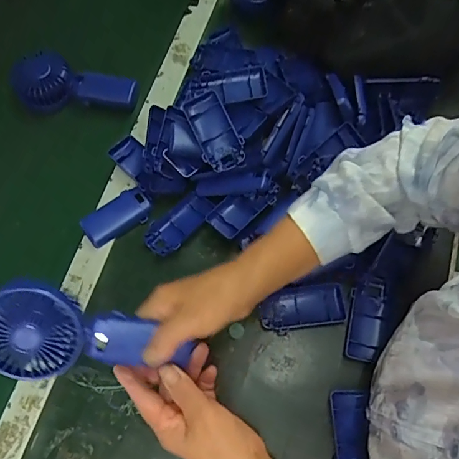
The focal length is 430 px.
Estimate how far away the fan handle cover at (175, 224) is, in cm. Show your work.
Endpoints: (151, 251), (205, 197)
True size ≈ 9.7 cm
Apparent size = √((205 - 151)² + (251 - 197)²) = 76 px
Depth = focal length · true size / apparent size = 430 · 9.7 / 76 = 54.9 cm
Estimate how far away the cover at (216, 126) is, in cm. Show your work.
Endpoints: (198, 93), (231, 169)
True size ≈ 10.0 cm
Apparent size = √((231 - 198)² + (169 - 93)²) = 83 px
Depth = focal length · true size / apparent size = 430 · 10.0 / 83 = 51.8 cm
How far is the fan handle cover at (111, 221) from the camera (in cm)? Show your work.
Endpoints: (87, 237), (147, 197)
True size ≈ 9.4 cm
Apparent size = √((147 - 87)² + (237 - 197)²) = 72 px
Depth = focal length · true size / apparent size = 430 · 9.4 / 72 = 56.1 cm
